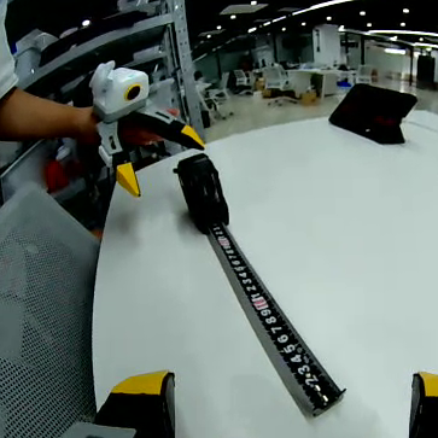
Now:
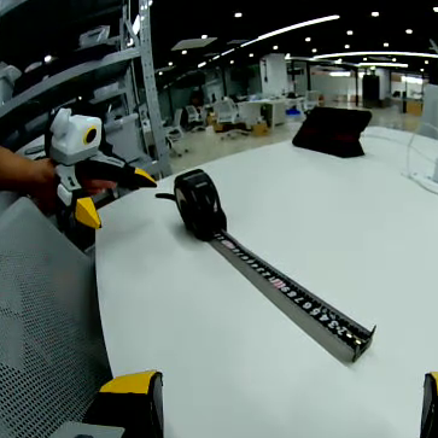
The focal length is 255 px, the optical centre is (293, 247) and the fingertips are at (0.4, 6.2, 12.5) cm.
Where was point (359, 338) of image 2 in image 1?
[327, 393]
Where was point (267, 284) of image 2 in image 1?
[248, 301]
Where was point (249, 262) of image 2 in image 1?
[238, 269]
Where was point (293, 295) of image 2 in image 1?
[272, 321]
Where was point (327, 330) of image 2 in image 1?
[294, 376]
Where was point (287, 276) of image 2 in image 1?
[272, 296]
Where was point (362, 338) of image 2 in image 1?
[330, 394]
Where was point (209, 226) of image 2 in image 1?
[208, 219]
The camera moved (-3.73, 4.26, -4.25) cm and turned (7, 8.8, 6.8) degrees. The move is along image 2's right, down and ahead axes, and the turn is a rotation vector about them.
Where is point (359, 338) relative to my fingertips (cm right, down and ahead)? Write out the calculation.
In image 1: (327, 393)
Lens distortion: too large to triangulate
Depth ≈ 17.9 cm
Right of the camera ≈ 4.9 cm
Down from the camera ≈ 6.8 cm
Offset = (right, down, depth) - fingertips = (4.9, 6.8, 17.9) - (0.4, 6.2, 12.5) = (4.5, 0.6, 5.4) cm
Between the fingers? no
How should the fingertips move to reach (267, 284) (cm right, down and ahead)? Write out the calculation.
In image 1: (248, 301)
Lens distortion: small
With the camera's turn undone = (248, 301) rotated by (-7, -8.8, -6.8) degrees = (213, 345)
Parallax in y = 345 - 284 = 61 px
Pixels from centre = 345 - 247 = 98 px
Depth = (focal length · move down - pixels from centre · move ahead) / parallax = (255 · 4.26 - 98 · (-4.25)) / 61 = (1086.3 - (-416.5)) / 61 = 1502.8 / 61 = 24.6 cm
Right of the camera = (x - centre x) · depth / focal length = (267 - 293) · 24.6 / 255 = -2.5 cm
Down from the camera = (y - centre y) · depth / focal length = (284 - 247) · 24.6 / 255 = 3.6 cm
Offset = (right, down, depth) - fingertips = (-2.5, 3.6, 24.6) - (0.4, 6.2, 12.5) = (-2.9, -2.6, 12.1) cm
Between the fingers? no
